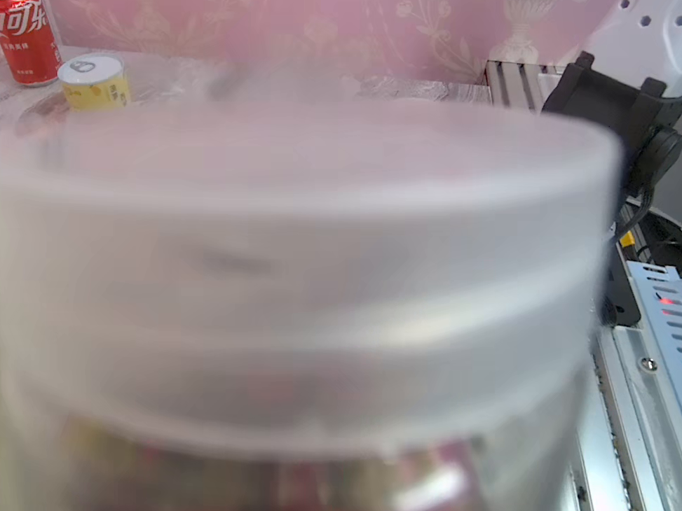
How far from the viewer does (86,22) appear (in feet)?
2.344

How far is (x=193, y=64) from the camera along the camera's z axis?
2.134 ft

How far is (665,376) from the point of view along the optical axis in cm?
38.0

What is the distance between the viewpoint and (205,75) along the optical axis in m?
0.632

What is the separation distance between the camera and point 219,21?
689 millimetres

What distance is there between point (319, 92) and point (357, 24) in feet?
0.449

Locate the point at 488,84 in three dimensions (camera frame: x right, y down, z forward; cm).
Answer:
(20.5, -22.8, 67.0)

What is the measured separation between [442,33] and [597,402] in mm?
497

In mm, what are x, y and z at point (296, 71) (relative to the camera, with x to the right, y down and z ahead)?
(-65, -247, 648)

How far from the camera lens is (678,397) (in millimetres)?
370

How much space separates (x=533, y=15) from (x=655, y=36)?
0.363m

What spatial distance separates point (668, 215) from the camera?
49.6 centimetres

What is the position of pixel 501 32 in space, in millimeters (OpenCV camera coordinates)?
(221, -293, 658)

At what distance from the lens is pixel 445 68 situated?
0.702m

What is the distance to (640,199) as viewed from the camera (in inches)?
15.53
